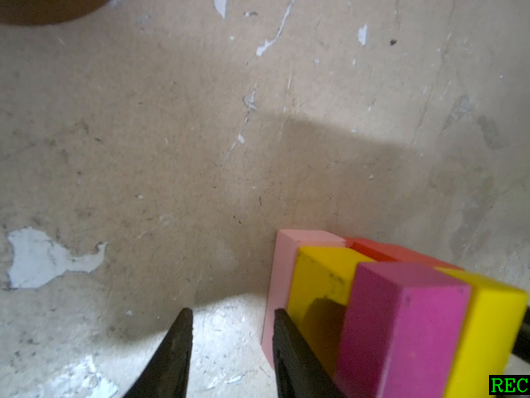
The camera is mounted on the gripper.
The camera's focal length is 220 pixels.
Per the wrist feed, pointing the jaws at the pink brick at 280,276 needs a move up.
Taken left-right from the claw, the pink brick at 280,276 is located 1 in to the right.
